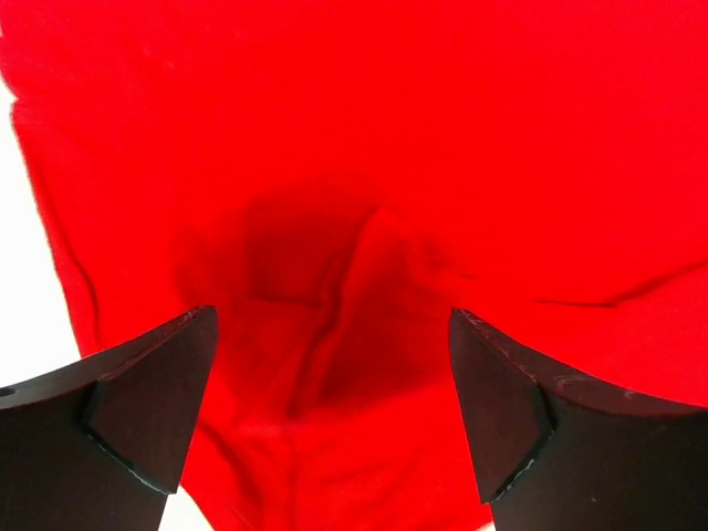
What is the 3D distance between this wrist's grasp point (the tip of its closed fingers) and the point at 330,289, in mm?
62

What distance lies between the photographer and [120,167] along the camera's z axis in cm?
18.3

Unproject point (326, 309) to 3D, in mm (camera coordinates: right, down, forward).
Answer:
(-9, 19, 215)

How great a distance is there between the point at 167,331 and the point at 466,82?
149mm

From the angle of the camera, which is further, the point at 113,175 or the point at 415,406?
the point at 415,406

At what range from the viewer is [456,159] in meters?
0.191

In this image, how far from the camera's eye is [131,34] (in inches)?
6.47

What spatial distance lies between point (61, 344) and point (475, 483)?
24.6cm

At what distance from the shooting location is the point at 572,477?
6.7 cm

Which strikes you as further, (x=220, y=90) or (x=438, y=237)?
(x=438, y=237)

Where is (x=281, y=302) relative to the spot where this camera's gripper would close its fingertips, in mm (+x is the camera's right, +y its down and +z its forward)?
(-26, -1, 62)

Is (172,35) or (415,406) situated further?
(415,406)

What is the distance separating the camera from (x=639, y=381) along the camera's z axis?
0.244m

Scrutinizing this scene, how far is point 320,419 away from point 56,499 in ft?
0.573

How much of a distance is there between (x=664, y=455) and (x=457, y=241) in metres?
0.160

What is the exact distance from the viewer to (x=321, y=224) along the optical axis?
0.650 feet

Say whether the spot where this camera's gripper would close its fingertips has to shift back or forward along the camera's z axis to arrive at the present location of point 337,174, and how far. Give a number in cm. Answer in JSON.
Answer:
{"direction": "forward", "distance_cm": 4.1}

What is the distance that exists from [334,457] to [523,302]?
0.137 metres

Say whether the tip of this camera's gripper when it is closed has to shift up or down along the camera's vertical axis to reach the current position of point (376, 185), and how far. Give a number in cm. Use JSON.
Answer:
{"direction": "up", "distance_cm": 5.4}

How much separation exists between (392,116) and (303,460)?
0.192 metres

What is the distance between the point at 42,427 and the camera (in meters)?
0.068

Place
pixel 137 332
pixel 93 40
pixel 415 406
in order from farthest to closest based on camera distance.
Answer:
pixel 415 406 > pixel 137 332 > pixel 93 40

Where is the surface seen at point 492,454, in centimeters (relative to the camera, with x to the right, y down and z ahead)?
(3.6, 4.5, 10.4)

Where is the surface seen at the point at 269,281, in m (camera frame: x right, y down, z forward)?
(-0.036, 0.006, 0.207)

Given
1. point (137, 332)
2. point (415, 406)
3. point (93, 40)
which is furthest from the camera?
point (415, 406)

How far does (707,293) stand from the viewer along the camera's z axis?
0.741 feet

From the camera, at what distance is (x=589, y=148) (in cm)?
19.3
